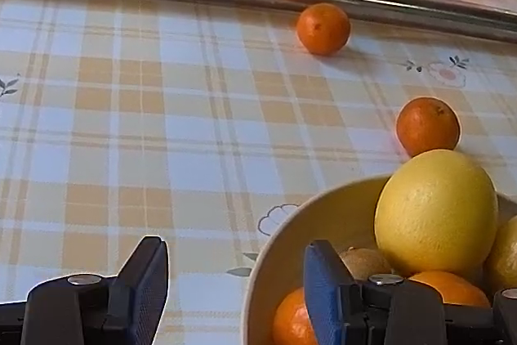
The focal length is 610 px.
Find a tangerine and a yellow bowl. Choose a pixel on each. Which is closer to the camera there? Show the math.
Tangerine: pixel (322, 29), depth ~ 39.6 cm
Yellow bowl: pixel (340, 217), depth ~ 26.5 cm
Comparison: 26.5 < 39.6
Closer to the camera: yellow bowl
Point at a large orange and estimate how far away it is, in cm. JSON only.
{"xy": [294, 338], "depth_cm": 20.2}
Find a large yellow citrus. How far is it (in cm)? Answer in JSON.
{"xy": [435, 217], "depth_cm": 23.6}
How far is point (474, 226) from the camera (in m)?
0.24
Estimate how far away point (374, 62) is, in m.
0.42
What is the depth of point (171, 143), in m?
0.31
